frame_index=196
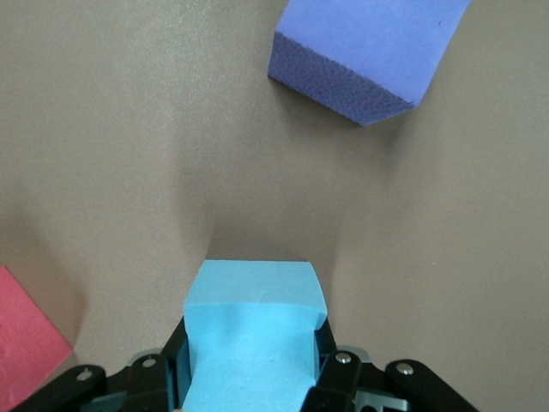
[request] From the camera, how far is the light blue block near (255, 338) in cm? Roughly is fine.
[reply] 13 cm
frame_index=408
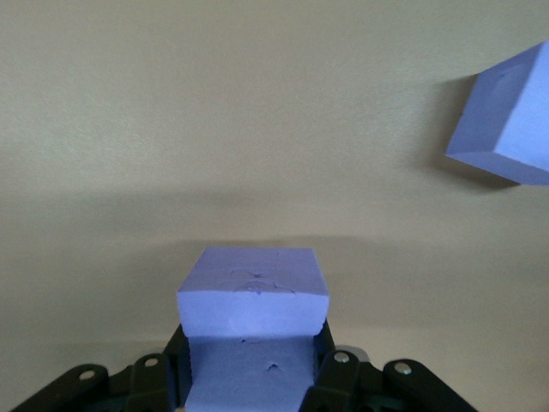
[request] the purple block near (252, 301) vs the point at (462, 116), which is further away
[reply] The point at (462, 116)
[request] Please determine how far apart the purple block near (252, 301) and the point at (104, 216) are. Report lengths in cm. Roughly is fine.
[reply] 17 cm
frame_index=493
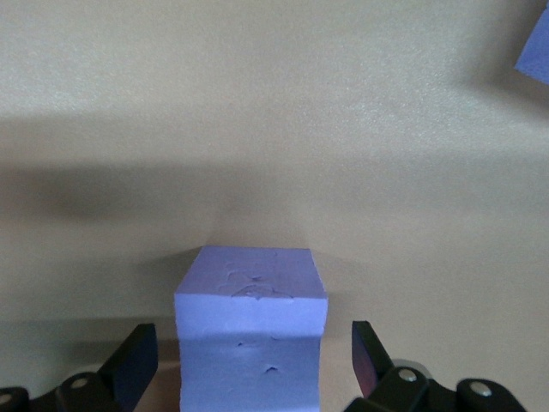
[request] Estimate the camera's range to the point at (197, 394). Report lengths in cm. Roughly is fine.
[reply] 13 cm
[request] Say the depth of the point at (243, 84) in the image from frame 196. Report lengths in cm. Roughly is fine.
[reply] 18 cm
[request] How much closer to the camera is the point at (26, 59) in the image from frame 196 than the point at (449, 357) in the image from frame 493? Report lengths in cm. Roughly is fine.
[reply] 3 cm
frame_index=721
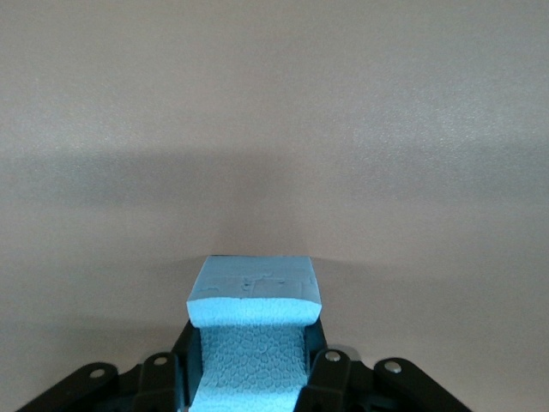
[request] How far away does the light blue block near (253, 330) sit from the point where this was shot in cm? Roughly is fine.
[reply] 14 cm
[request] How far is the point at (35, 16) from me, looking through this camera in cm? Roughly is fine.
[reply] 18 cm
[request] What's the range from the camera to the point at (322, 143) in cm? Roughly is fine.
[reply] 18 cm
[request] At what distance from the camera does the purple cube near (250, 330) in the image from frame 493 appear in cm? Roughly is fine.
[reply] 12 cm
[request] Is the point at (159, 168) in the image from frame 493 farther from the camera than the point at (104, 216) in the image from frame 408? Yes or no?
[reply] No
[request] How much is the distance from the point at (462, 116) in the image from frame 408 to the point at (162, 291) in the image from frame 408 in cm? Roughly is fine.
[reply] 25 cm
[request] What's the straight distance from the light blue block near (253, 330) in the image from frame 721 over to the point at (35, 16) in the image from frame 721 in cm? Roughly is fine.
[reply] 20 cm
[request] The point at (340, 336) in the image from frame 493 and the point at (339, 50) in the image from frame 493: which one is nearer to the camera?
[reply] The point at (339, 50) in the image from frame 493
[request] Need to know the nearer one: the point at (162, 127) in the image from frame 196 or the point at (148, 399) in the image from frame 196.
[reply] The point at (148, 399) in the image from frame 196
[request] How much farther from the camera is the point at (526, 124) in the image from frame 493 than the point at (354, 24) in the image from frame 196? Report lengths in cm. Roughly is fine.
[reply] 5 cm
